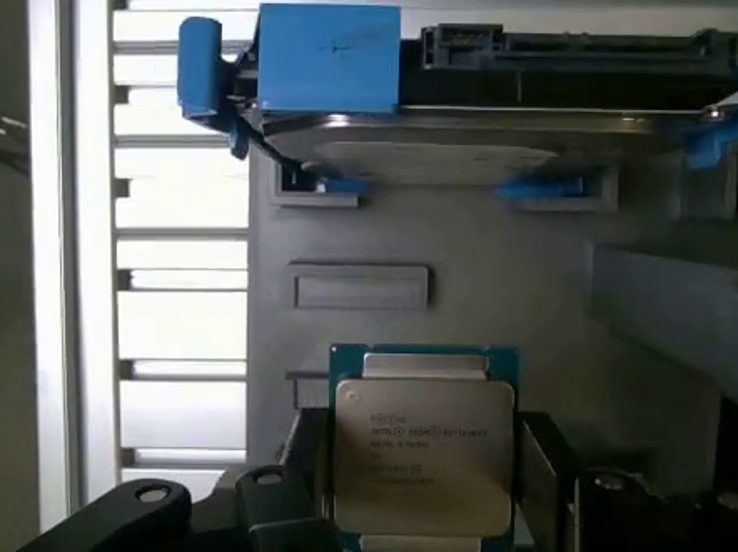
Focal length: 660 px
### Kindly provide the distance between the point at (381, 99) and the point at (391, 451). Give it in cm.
approx 7.5 centimetres

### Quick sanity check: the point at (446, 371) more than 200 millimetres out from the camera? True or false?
false

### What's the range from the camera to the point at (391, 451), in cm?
Around 14.5 centimetres.

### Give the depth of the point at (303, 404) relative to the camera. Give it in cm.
Depth: 27.3 centimetres.

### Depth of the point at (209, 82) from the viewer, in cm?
That's 11.5 centimetres.

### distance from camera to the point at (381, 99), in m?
0.117 metres.

